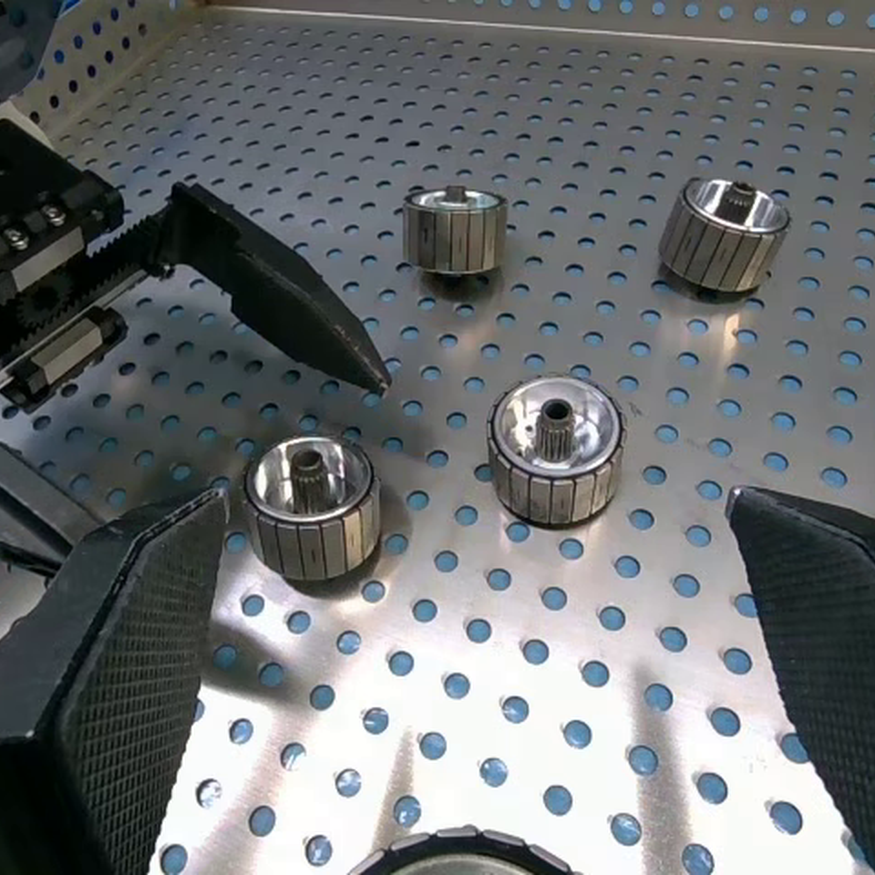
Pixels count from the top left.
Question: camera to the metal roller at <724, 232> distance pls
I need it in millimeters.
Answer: It's about 216 mm away.

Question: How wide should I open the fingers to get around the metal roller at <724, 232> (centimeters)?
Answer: 3.5 cm or so.

